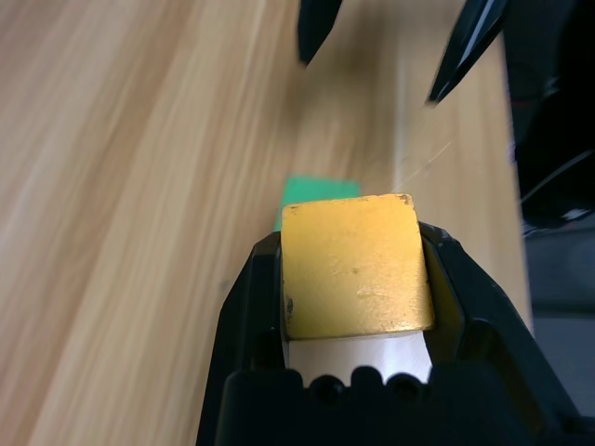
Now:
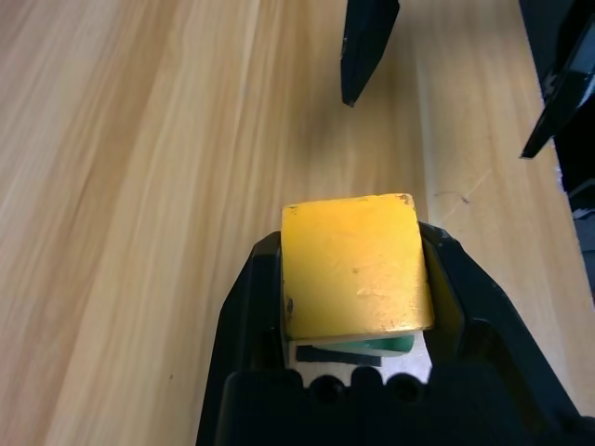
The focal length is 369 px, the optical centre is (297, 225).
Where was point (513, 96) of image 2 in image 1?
[480, 80]
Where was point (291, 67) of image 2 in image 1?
[289, 48]
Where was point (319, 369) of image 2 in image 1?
hidden
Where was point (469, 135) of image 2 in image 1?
[437, 111]
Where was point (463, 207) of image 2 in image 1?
[424, 171]
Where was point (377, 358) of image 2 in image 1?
hidden
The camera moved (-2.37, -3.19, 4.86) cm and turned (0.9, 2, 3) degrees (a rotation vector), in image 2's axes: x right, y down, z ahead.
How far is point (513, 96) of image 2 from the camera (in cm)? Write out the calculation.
Match in image 1: (480, 80)
Lens distortion: small
Corrected for the turn = (480, 80) rotated by (-0.9, -2, -3) degrees = (456, 80)
Disparity in x = 456 − 513 = -57 px
Pixels from centre = 456 − 297 = 159 px
Depth = (focal length × move right − pixels from centre × move ahead) / disparity = (369 × (-2.37) − 159 × 4.86) / (-57) = (-874.53 − 772.74) / (-57) = -1647.27 / (-57) = 28.9 cm
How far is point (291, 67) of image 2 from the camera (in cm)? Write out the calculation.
Match in image 1: (289, 48)
Lens distortion: small
Corrected for the turn = (289, 48) rotated by (-0.9, -2, -3) degrees = (267, 56)
Disparity in x = 267 − 291 = -24 px
Pixels from centre = 267 − 297 = -30 px
Depth = (focal length × move right − pixels from centre × move ahead) / disparity = (369 × (-2.37) − (-30) × 4.86) / (-24) = (-874.53 − (-145.8)) / (-24) = -728.73 / (-24) = 30.4 cm
